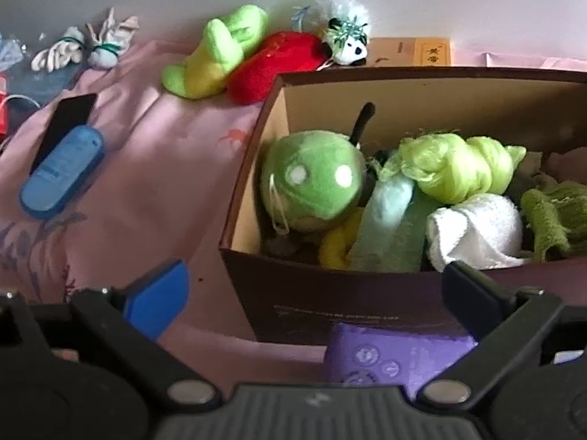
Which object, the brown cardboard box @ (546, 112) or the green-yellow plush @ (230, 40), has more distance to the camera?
The farther one is the green-yellow plush.

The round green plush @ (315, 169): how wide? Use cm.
Best guess: 7.3 cm.

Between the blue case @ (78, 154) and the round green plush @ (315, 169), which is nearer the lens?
It looks like the round green plush is nearer.

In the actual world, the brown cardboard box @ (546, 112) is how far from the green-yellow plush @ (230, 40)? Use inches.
16.1 in

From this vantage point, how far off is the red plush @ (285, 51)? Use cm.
It's 58.4 cm away.

